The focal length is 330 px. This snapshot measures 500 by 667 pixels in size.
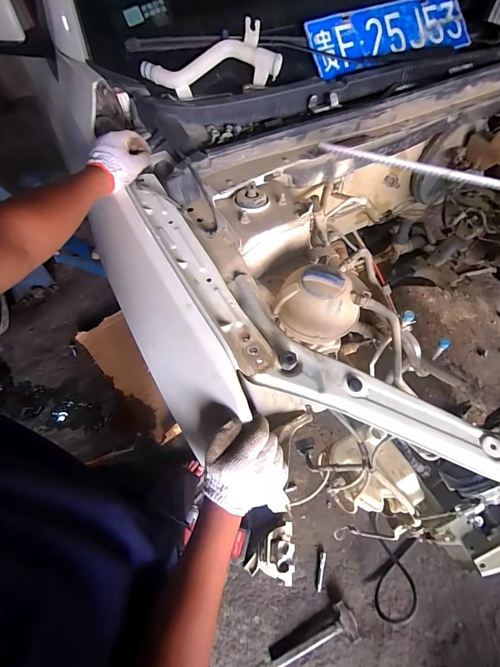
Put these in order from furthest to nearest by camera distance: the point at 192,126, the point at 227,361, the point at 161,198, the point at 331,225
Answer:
1. the point at 331,225
2. the point at 192,126
3. the point at 161,198
4. the point at 227,361

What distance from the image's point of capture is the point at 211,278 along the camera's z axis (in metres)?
0.576

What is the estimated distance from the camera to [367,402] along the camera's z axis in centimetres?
46.7

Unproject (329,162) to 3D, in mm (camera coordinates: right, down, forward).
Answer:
(177, -382, 737)

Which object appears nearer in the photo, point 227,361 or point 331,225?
point 227,361

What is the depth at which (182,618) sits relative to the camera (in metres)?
0.377

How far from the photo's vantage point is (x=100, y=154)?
584 millimetres

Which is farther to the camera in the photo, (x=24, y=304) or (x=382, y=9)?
(x=24, y=304)

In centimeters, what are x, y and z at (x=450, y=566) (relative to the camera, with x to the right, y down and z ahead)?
(72.9, 84.7, 120.4)

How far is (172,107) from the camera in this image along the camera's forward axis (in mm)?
697

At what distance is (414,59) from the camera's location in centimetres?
76.2

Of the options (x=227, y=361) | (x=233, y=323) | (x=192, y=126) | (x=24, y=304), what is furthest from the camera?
(x=24, y=304)

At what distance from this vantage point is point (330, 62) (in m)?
0.745

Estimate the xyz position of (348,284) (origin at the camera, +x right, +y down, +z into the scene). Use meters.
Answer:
(0.176, -0.088, 0.591)

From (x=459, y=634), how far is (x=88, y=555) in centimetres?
147.1

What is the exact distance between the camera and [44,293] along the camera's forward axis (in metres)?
1.974

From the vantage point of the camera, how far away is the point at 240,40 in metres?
0.710

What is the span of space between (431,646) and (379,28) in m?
1.804

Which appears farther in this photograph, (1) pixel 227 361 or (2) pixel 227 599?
(2) pixel 227 599

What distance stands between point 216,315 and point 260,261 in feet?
0.612

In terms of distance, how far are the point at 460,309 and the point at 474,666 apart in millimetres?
1483

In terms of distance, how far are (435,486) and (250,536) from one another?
2.619 ft

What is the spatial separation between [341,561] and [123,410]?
1113 millimetres
